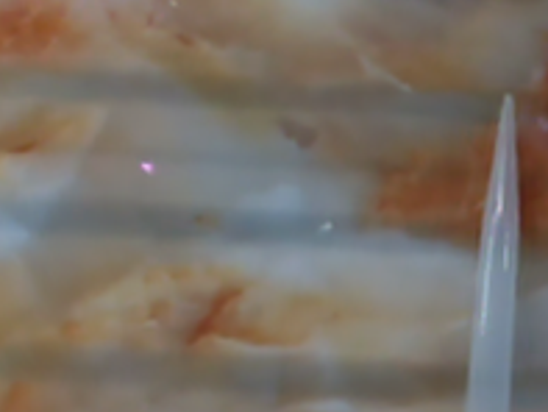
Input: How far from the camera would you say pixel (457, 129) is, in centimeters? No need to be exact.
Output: around 34 cm
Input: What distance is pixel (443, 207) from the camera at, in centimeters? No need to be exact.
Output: around 32 cm
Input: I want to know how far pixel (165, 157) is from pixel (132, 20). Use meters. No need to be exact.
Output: around 0.05 m
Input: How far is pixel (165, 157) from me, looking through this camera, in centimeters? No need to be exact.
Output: around 35 cm
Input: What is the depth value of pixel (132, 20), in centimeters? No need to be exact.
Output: around 37 cm
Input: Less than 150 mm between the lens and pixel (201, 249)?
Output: nope
